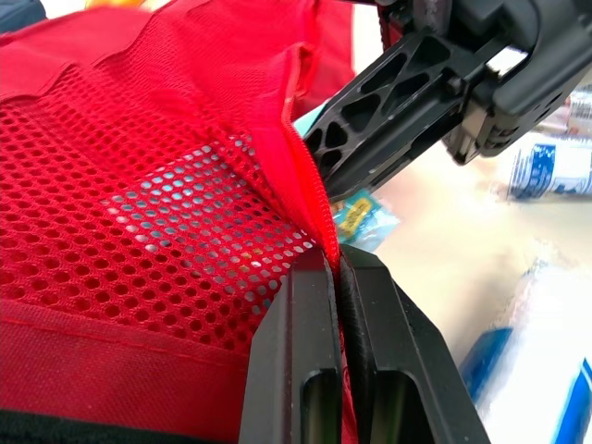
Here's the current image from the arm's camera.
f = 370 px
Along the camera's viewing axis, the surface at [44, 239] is 4 in out.
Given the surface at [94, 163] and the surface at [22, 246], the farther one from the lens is the surface at [94, 163].
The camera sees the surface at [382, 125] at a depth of 4 in.
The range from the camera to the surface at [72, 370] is 3 in.
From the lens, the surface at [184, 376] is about 3 in away.
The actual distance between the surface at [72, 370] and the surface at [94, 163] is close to 3 in.
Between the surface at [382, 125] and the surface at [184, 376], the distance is 3 in.
